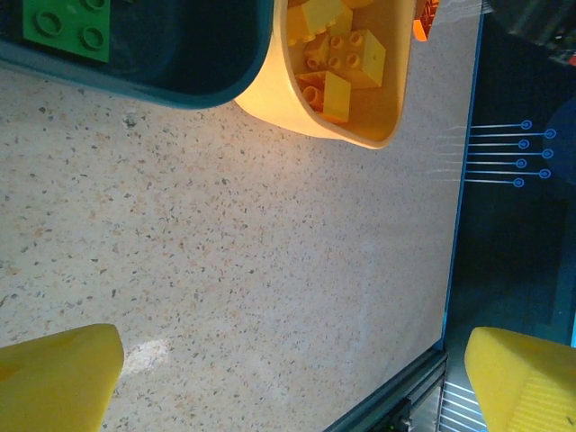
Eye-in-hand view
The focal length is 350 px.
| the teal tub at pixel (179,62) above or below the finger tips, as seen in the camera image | above |
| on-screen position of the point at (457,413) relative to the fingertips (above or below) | below |
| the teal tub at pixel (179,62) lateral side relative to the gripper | left |
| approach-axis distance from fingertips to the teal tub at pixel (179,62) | 6 inches |
